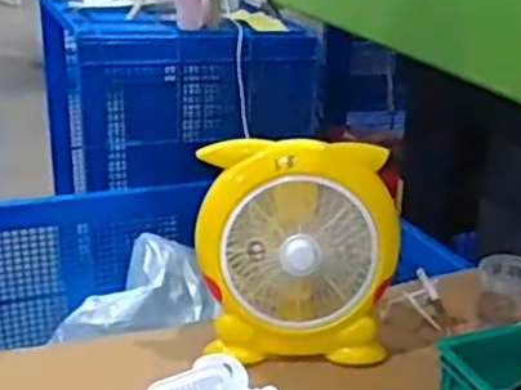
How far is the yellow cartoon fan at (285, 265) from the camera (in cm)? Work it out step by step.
Opposite edges: (297, 138), (297, 357)
Actual size: about 26.3 cm
Size in pixels = 357 - 138 = 219 px
Focal length: about 790 px
Depth = focal length * actual size / size in pixels = 790 * 26.3 / 219 = 94.9 cm
